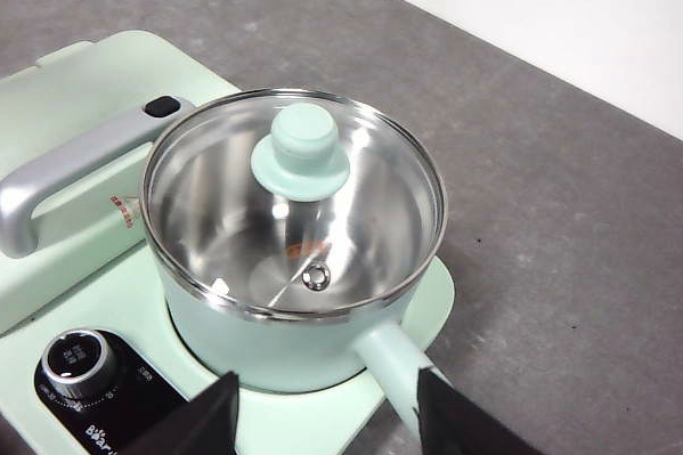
Prompt: how much to move the arm left or right and up or down so it lines up with the mint-green knob
(Unit: cm) Write numbers in words.
Response: Left one centimetre, up three centimetres.

Prompt: tcp to the mint-green knob along the approach axis, how far
(Unit: cm) Write numbers in words.
Response: Fourteen centimetres.

